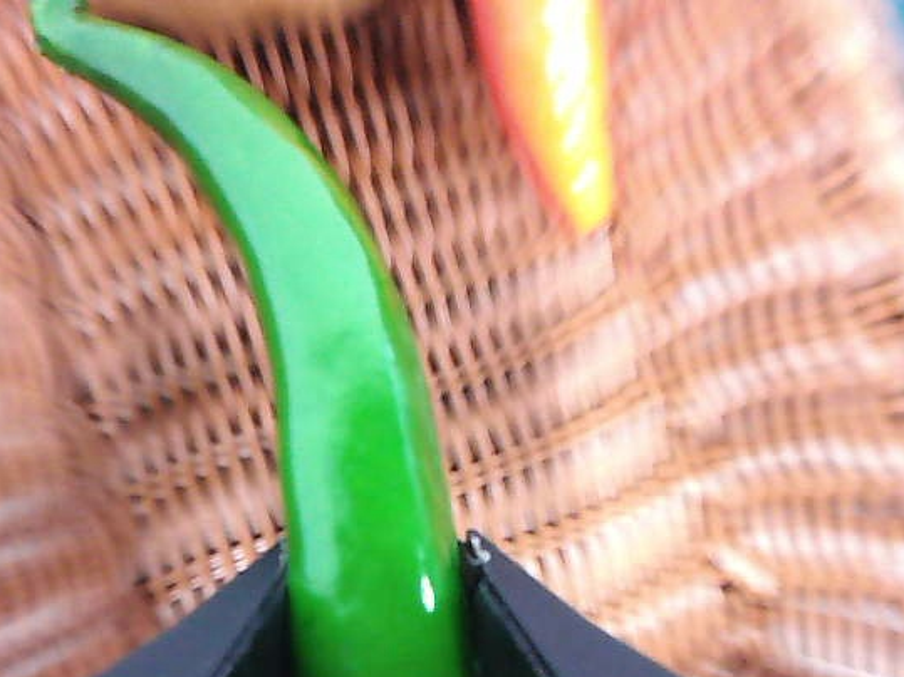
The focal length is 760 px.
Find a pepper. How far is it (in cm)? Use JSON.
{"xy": [540, 46], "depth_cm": 16.3}
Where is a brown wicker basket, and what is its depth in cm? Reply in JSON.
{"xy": [670, 392], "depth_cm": 18.5}
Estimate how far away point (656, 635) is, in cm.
18.4
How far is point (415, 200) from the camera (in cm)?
18.7
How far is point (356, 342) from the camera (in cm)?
10.5
